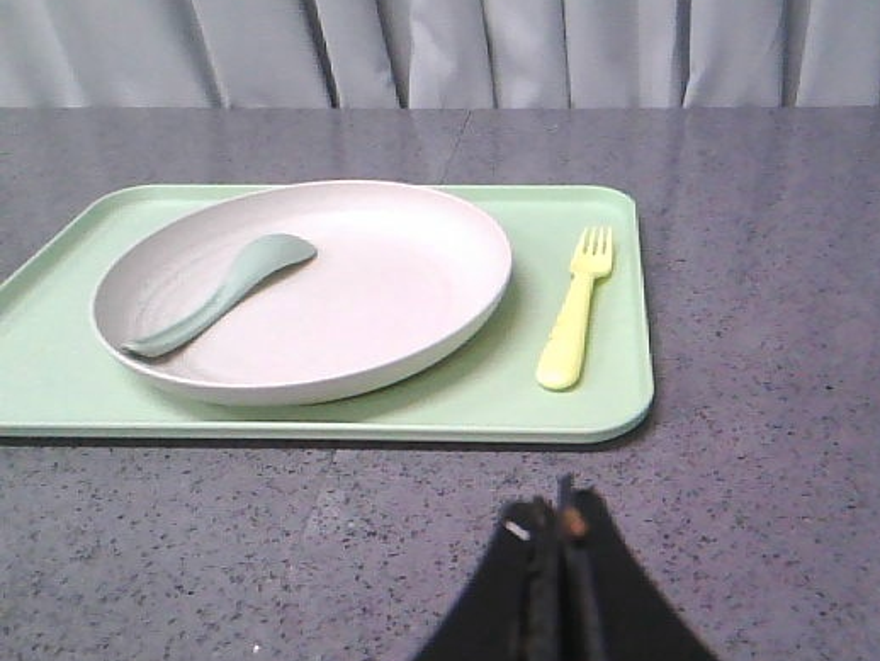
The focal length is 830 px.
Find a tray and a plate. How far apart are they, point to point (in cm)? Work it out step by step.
Tray: pixel (62, 386), depth ≈ 42.9 cm
Plate: pixel (405, 277), depth ≈ 51.0 cm
Gap across the image ≈ 17.2 cm
Depth gap = 51.0 − 42.9 = 8.1 cm
Straight-line distance = √(gap across the image² + depth gap²) = √(17.2² + 8.1²) = 19.0 cm
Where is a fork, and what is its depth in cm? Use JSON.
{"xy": [561, 362], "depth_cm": 43.0}
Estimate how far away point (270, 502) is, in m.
0.360
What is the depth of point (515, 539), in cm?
9.9
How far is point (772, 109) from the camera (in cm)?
74.3
